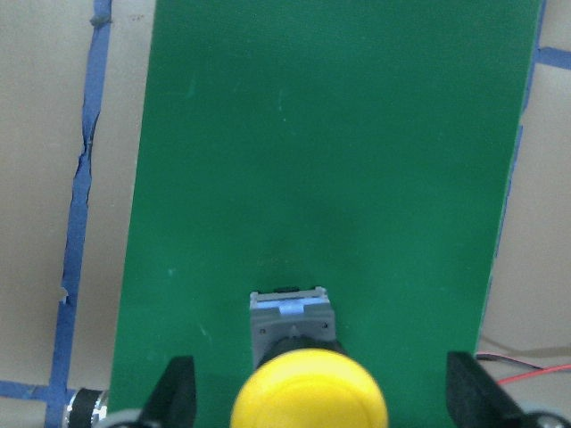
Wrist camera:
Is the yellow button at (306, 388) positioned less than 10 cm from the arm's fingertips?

yes

